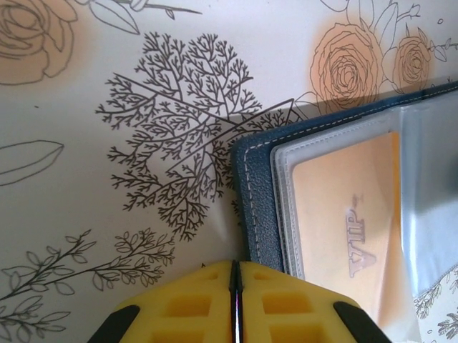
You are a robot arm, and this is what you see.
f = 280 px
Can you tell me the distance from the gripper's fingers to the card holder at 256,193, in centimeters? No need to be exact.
Roughly 3 cm

